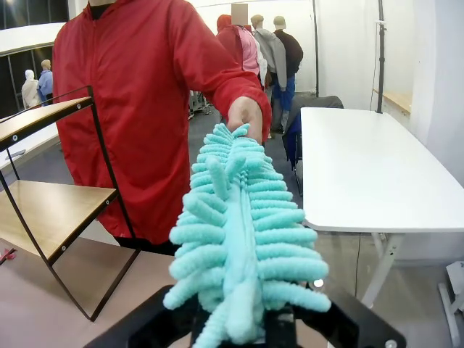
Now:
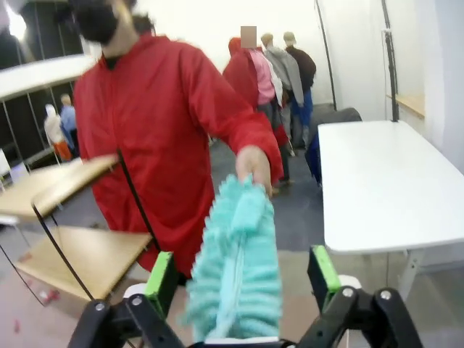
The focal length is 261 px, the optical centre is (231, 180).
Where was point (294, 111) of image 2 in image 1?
[276, 94]
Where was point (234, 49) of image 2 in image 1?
[222, 25]
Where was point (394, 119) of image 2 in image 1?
[378, 111]
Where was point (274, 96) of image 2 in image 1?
[258, 75]
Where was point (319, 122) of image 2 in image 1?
[301, 106]
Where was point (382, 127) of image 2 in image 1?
[366, 116]
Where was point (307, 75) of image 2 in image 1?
[293, 60]
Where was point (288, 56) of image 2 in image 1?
[276, 40]
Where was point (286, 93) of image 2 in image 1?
[270, 75]
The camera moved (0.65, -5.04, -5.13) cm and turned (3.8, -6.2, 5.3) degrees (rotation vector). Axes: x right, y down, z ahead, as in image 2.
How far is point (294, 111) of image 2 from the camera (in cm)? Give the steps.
Same point in image 1: (276, 94)
Lens distortion: small
Without the rotation = (276, 94) rotated by (-3.8, 6.2, -5.3) degrees = (297, 106)
Shift in y = 106 - 111 = -5 px, too small to triangulate
Depth by eye: about 308.8 cm
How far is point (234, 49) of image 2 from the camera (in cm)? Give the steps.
Same point in image 1: (222, 25)
Lens distortion: too large to triangulate
Depth by eye: about 254.1 cm
